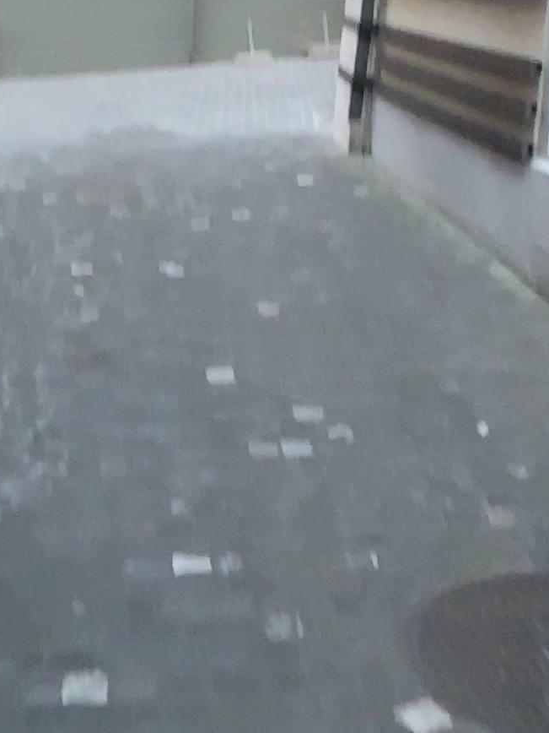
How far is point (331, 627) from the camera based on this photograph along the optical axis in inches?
119

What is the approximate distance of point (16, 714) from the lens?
2679 millimetres

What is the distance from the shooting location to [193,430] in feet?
13.8

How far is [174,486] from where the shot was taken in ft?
12.4

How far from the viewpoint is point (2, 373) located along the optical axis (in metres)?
4.66

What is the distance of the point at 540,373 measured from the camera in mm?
4764
